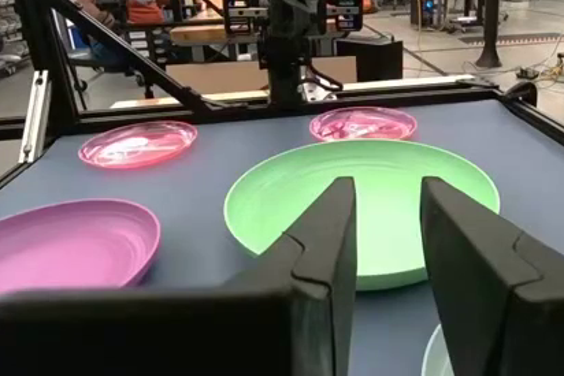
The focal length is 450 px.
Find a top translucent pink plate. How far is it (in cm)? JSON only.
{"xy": [359, 123], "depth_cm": 69.8}
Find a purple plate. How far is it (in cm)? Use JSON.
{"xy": [78, 244], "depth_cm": 41.3}
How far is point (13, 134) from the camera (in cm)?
73.2
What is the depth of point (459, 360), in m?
0.082
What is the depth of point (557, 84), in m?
3.981
